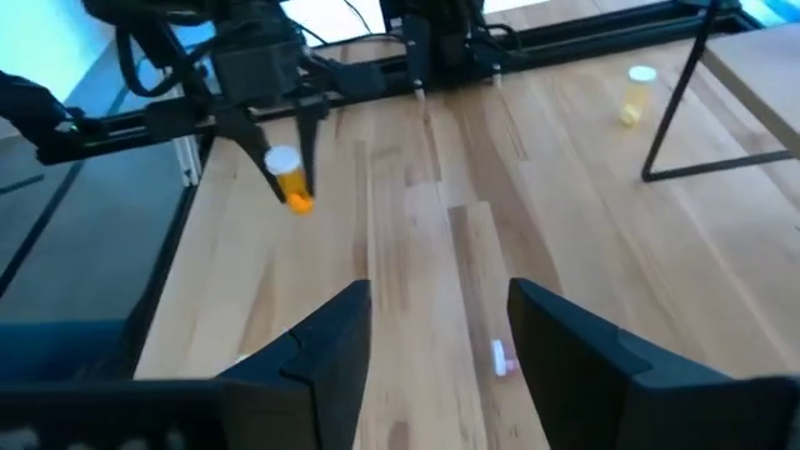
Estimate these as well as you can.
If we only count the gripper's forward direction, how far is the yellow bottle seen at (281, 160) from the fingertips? Roughly 22.5cm.
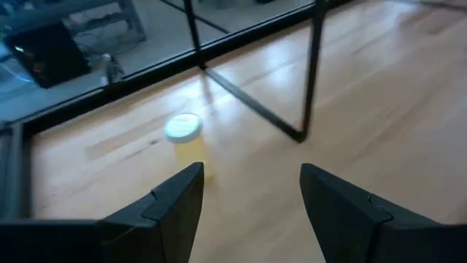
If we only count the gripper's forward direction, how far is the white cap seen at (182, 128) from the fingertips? Roughly 6.2cm.
